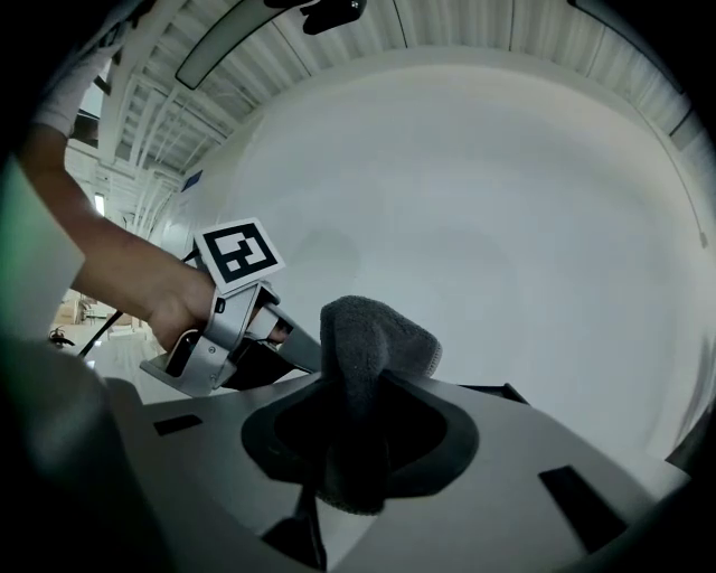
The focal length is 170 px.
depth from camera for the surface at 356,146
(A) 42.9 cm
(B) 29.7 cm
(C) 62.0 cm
A
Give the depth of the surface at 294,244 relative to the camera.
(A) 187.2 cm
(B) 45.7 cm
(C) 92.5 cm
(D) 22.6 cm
B
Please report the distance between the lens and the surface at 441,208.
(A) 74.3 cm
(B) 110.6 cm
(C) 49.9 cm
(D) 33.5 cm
D
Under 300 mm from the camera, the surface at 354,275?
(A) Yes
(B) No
B
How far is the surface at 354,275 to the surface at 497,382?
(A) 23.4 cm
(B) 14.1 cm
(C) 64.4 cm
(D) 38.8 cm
D
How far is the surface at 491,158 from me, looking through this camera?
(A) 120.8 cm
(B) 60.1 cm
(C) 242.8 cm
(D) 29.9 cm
D
